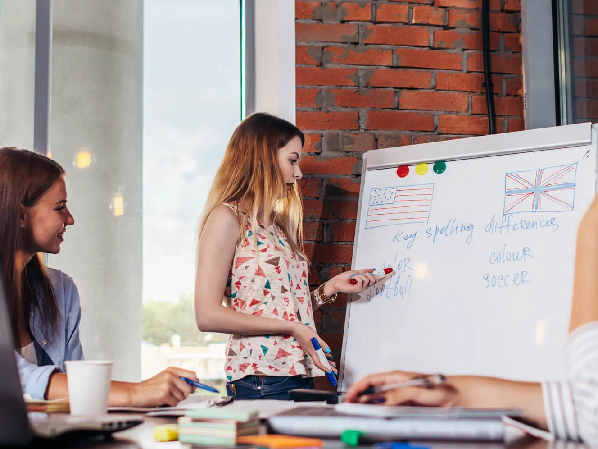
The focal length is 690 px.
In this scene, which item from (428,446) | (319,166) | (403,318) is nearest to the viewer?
(428,446)

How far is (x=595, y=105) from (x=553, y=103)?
0.25 meters

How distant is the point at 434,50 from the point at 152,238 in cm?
141

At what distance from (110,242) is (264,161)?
0.93m

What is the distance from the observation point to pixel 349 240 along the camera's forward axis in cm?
271

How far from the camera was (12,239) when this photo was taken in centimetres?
158

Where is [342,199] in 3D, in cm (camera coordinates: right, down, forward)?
(17, -10, 273)

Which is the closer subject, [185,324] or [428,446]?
[428,446]

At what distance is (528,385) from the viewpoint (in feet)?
3.13

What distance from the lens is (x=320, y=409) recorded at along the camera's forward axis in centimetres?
99

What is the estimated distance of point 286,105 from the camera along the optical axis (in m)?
2.72

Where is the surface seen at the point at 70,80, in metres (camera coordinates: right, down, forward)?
(-0.97, -0.61, 2.97)

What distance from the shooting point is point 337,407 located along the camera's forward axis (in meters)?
0.95

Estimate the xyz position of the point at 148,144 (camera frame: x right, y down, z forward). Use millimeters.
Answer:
(-645, -343, 2973)

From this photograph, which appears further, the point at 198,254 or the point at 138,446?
the point at 198,254

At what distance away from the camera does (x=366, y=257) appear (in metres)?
2.40

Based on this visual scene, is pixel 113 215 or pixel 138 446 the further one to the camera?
pixel 113 215

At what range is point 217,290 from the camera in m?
2.17

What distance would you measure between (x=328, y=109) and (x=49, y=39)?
1.24 meters

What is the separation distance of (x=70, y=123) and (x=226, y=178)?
971 mm

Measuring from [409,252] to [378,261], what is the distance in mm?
130

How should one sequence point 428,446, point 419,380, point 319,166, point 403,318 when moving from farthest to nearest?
point 319,166
point 403,318
point 419,380
point 428,446

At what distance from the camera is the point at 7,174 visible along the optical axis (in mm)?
1658
